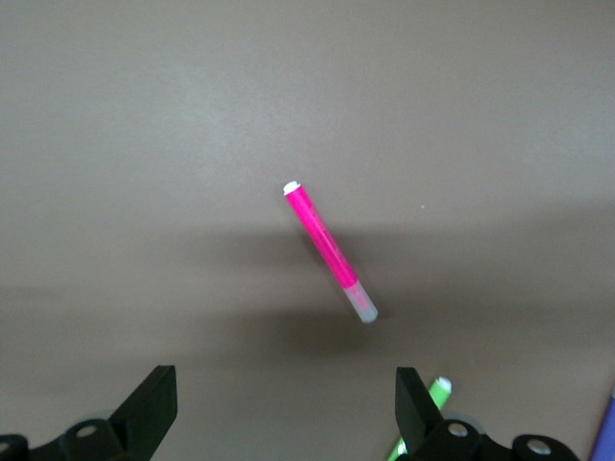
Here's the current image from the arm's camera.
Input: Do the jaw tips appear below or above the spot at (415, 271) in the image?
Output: Below
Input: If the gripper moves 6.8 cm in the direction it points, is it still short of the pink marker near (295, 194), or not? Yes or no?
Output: Yes
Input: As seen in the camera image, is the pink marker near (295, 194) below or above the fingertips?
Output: Above
